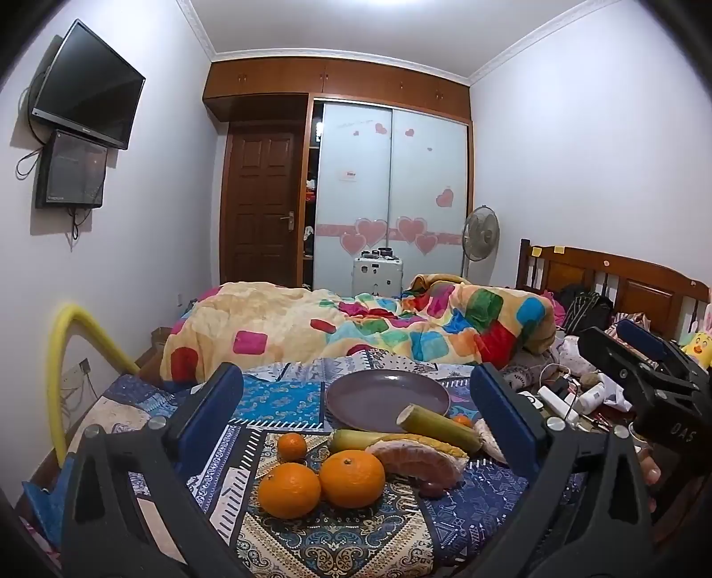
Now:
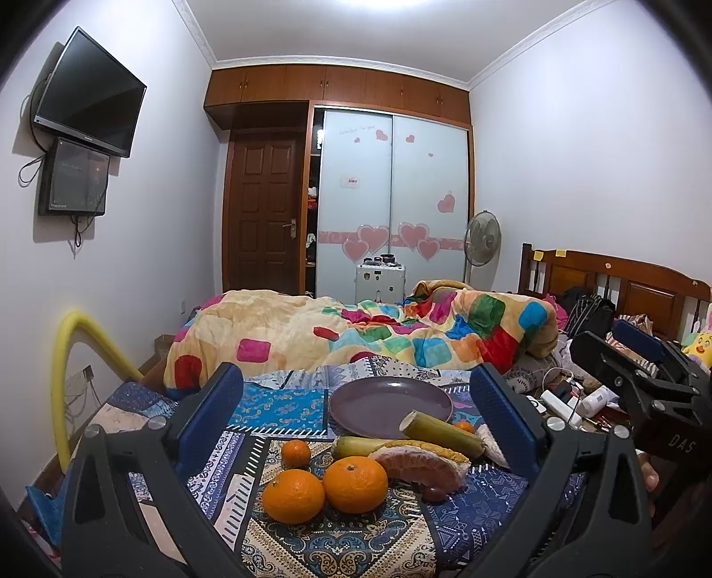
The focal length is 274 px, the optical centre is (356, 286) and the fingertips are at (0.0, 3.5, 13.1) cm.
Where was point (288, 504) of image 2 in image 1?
[284, 498]
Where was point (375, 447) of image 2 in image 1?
[372, 441]
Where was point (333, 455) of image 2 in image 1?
[329, 448]
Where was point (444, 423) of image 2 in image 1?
[442, 417]
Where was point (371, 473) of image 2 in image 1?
[367, 467]
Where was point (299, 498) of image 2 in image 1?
[295, 492]
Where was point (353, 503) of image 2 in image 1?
[349, 497]
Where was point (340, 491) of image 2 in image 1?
[336, 485]
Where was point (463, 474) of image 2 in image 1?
[461, 469]
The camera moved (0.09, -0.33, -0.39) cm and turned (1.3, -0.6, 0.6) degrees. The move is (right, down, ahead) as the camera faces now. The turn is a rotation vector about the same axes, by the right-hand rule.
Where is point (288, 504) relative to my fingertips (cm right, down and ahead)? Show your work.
Same point in image 1: (284, 498)
Lens distortion: too large to triangulate
Depth by eye ≈ 17.8 cm
Right of the camera ≈ -6.0 cm
Down from the camera ≈ 19.1 cm
Offset = (right, down, depth) − fingertips = (-6.0, 19.1, 17.8) − (0.0, 3.5, 13.1) = (-6.0, 15.6, 4.7) cm
Would closing now pinch that exact spot? no
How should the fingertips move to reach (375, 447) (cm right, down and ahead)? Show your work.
Same point in image 1: (372, 441)
Lens distortion: too large to triangulate
Depth by eye ≈ 28.6 cm
Right of the camera ≈ 2.2 cm
Down from the camera ≈ 19.2 cm
Offset = (right, down, depth) − fingertips = (2.2, 19.2, 28.6) − (0.0, 3.5, 13.1) = (2.2, 15.7, 15.5) cm
Would closing now pinch that exact spot? no
